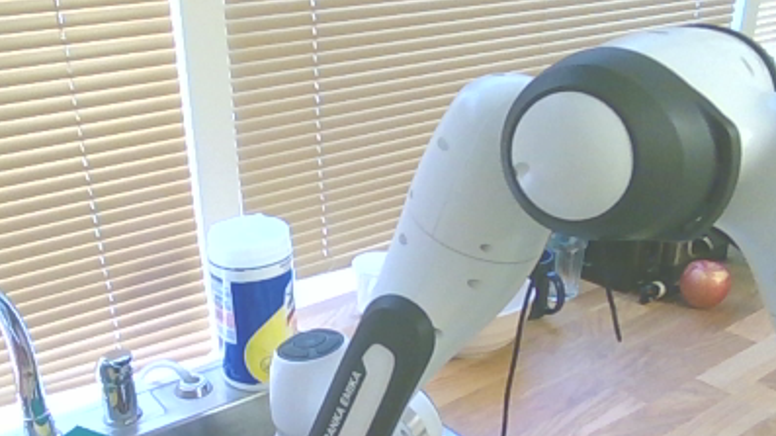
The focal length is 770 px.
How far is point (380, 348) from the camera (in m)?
0.582
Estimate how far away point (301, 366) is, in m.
0.732
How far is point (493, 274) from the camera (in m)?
0.558
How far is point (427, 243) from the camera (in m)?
0.566
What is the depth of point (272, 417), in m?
0.779
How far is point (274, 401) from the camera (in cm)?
76.4
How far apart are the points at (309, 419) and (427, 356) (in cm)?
21.2
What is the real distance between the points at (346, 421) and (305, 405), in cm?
13.4
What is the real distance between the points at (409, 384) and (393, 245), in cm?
10.7
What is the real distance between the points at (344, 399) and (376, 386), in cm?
3.2
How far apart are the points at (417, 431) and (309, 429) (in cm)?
10.9
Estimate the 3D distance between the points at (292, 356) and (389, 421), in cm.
16.7
